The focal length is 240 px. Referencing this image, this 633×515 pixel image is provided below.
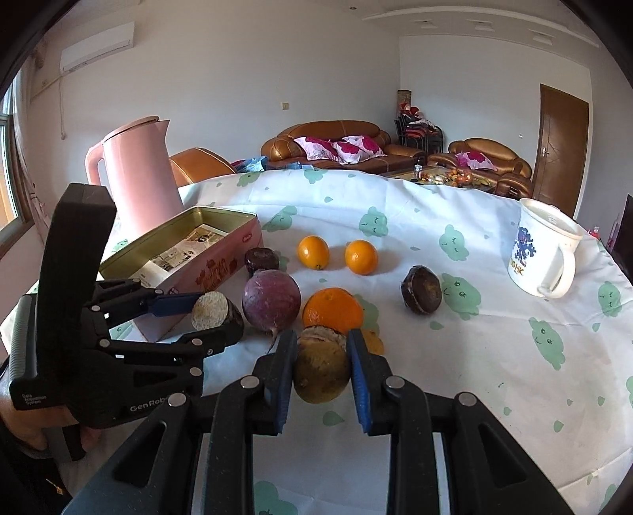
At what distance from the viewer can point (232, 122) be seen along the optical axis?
7.010ft

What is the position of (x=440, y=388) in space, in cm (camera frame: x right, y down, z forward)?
(8.8, 8.4, 14.7)

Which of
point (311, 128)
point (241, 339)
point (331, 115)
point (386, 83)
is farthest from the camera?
point (386, 83)

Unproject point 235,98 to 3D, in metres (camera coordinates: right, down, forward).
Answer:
(-0.910, -1.880, 2.007)

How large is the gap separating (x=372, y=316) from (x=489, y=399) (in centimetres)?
12.8

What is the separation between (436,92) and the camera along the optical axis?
2.93 m

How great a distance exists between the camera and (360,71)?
9.014 ft

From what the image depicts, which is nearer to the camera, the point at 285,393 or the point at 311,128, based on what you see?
the point at 285,393

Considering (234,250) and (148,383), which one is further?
(234,250)

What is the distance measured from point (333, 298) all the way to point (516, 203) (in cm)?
36.2

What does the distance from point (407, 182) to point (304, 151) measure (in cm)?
228.6

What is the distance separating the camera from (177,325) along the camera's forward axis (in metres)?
0.21

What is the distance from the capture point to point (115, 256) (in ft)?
0.80

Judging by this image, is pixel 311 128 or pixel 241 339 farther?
pixel 311 128

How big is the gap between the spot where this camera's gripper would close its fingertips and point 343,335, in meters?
0.04

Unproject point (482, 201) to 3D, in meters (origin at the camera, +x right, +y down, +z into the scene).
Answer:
(0.256, -0.112, 0.308)

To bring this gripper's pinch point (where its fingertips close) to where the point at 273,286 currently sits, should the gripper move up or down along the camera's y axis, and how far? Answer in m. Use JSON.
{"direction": "up", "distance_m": 0.026}

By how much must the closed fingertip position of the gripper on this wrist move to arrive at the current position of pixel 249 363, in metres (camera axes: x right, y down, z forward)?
(-0.057, 0.035, 0.048)

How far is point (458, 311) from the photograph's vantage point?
20.6cm

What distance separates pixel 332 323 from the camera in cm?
17.4

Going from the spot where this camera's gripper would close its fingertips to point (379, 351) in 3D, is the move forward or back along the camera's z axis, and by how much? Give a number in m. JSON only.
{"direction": "forward", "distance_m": 0.034}

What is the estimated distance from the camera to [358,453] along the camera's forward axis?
11.8 centimetres

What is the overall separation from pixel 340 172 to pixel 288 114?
2768 mm

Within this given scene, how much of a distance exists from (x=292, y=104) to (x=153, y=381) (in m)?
3.19

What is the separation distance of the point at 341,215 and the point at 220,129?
2.49m

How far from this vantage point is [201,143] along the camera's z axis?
203.4cm

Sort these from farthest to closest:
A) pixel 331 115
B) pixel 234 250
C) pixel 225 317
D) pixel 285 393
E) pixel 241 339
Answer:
pixel 331 115 > pixel 234 250 > pixel 241 339 > pixel 225 317 > pixel 285 393
